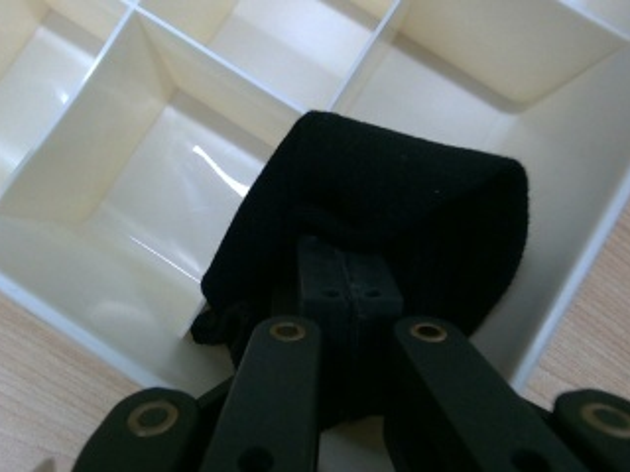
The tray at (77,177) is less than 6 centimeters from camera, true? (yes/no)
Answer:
No
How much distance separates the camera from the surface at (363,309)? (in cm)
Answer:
I'd say 7.8 centimeters.
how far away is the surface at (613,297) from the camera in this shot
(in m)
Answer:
The depth is 0.161 meters.
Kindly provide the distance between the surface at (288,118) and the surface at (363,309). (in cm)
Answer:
I get 6.2 centimeters.
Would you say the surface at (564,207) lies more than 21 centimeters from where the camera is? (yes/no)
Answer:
No
